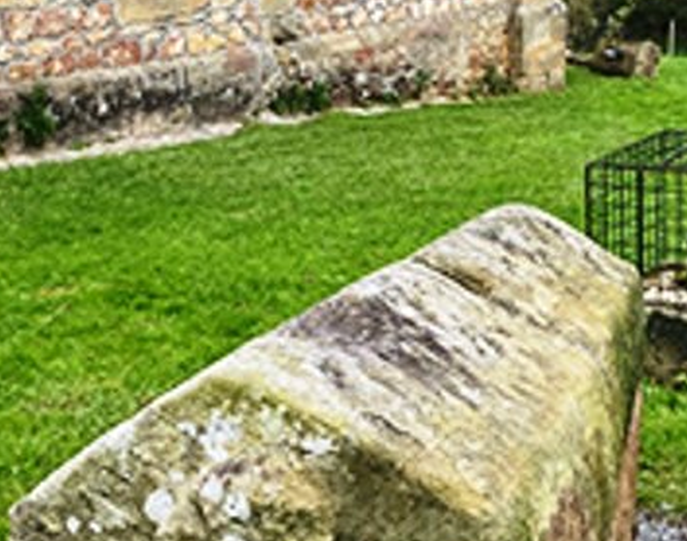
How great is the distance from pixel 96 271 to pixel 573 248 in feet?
14.3

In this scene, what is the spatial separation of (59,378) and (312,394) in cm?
408

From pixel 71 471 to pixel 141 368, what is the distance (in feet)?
13.0

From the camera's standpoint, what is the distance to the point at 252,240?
9.20m

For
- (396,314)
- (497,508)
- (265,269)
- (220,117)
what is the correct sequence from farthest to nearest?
(220,117) > (265,269) > (396,314) > (497,508)

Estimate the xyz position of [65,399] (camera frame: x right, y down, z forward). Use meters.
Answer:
(-1.28, 0.60, 6.64)

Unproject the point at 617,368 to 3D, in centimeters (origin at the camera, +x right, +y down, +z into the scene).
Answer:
(83, 30, 423)

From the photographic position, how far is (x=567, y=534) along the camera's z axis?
10.6ft

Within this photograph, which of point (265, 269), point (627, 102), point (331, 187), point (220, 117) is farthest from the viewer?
point (627, 102)

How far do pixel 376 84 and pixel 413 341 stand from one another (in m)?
12.0

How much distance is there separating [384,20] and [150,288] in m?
7.76

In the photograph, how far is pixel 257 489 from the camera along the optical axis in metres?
2.93

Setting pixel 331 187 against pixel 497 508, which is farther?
pixel 331 187

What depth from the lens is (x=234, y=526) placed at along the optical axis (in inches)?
116

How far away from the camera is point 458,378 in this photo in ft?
11.1

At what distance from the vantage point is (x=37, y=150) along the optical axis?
11743 mm

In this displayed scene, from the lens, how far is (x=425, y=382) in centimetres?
329

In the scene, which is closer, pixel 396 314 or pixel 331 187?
pixel 396 314

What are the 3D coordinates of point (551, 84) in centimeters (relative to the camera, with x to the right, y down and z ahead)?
(260, -232, 1764)

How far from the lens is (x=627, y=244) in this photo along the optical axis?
31.2ft

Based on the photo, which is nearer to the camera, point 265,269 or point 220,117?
point 265,269

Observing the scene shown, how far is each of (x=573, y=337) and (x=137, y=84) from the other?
8.91m

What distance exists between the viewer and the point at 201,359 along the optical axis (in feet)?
23.4
